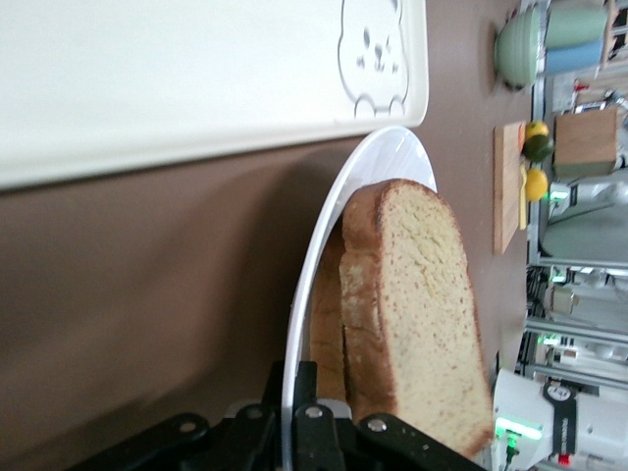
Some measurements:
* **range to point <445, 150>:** 0.418 m
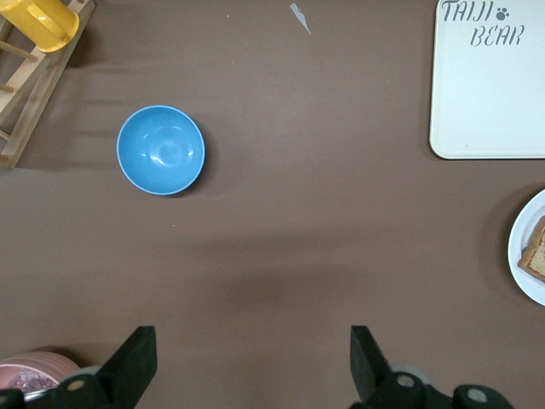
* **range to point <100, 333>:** 0.582 m
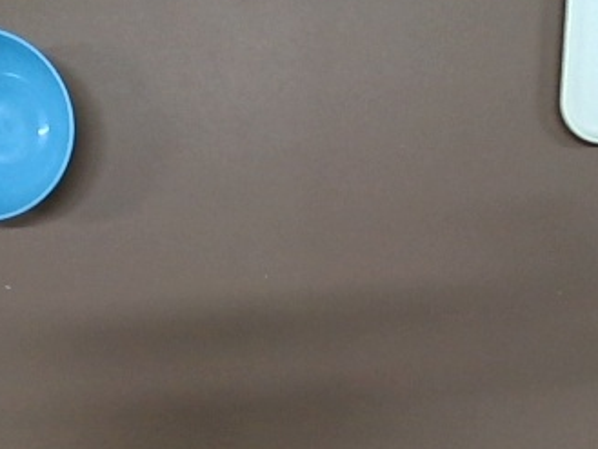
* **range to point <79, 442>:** 0.547 m
